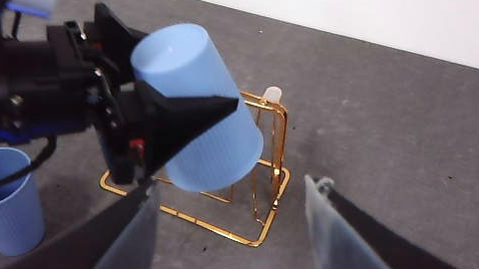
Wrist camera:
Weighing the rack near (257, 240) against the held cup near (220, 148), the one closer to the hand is the held cup.
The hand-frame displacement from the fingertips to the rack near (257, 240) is 0.8 inches right, 10.7 inches down and 13.1 inches forward.
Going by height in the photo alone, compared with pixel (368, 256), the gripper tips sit higher.
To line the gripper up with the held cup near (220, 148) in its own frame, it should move 0.6 inches left and 3.3 inches down.
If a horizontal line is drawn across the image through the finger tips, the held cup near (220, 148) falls above it.
